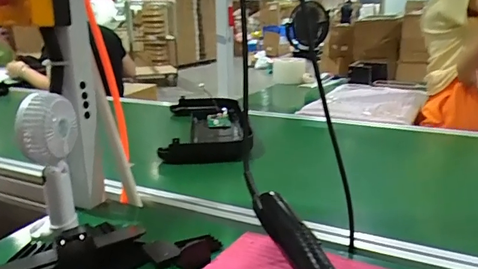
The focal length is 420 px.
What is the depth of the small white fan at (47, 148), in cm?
54.9
